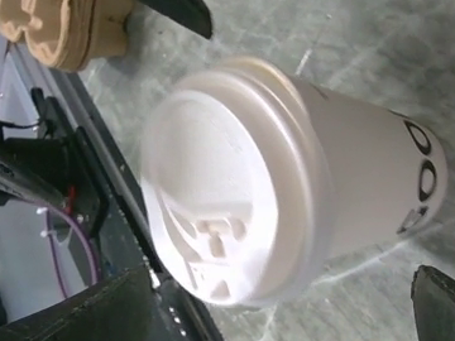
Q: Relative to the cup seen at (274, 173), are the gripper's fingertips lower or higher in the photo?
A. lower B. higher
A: A.
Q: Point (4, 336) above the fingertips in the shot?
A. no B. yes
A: A.
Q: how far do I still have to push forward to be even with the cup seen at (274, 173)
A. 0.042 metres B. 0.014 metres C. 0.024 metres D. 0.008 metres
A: C.
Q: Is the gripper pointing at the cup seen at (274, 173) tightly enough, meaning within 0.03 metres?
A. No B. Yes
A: B.
